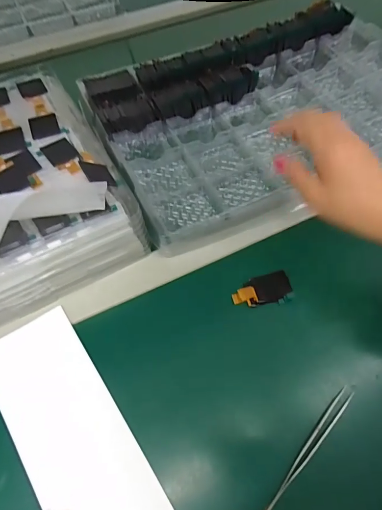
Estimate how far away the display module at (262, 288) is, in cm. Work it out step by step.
Edges: (231, 299), (290, 283)
Actual size ~ 6.3 cm
Size in pixels = sqrt((290 - 231)**2 + (299 - 283)**2) = 61 px
Focal length ~ 330 px
Depth = focal length * actual size / size in pixels = 330 * 6.3 / 61 = 34.1 cm
